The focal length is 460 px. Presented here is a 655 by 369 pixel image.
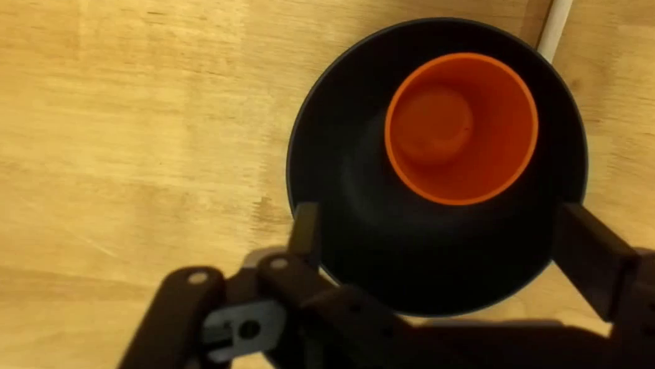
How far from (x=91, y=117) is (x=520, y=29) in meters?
0.299

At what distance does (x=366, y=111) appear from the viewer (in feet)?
0.996

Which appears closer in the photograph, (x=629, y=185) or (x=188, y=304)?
(x=188, y=304)

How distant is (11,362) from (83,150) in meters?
0.170

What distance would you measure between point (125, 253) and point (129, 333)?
0.201 feet

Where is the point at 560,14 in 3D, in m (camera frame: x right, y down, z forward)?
(0.152, -0.111, 0.286)

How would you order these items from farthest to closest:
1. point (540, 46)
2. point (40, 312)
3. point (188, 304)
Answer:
1. point (40, 312)
2. point (540, 46)
3. point (188, 304)

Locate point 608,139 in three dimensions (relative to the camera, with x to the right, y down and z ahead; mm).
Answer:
(199, -32, 311)

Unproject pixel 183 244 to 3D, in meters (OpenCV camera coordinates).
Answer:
(-0.102, 0.043, 0.335)

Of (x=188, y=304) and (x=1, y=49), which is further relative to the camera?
(x=1, y=49)

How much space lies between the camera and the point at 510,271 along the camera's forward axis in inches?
10.95

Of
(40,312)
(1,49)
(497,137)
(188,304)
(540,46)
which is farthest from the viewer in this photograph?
(40,312)

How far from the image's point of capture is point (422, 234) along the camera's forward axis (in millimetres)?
321

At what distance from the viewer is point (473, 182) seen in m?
0.258

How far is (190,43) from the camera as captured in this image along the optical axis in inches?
12.20

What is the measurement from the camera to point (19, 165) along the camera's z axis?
329mm

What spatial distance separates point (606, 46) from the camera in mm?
300

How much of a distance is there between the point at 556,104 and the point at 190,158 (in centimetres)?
23.8

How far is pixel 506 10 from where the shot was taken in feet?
0.978

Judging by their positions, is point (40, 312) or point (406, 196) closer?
point (406, 196)

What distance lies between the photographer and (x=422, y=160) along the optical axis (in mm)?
309

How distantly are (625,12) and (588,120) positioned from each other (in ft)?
0.248

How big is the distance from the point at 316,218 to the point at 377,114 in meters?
0.176
